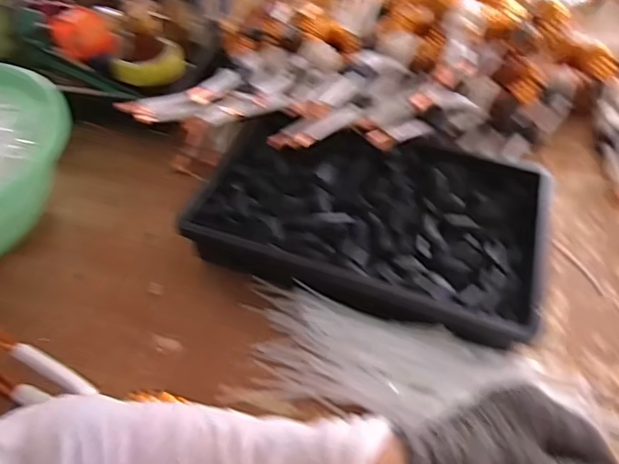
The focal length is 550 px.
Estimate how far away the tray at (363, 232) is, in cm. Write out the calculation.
Edge pixels: (186, 207), (543, 296)
Real size ≈ 41.6 cm
Size in pixels = √((543 - 186)² + (296 - 207)²) = 368 px
Depth = focal length · real size / size in pixels = 550 · 41.6 / 368 = 62.2 cm
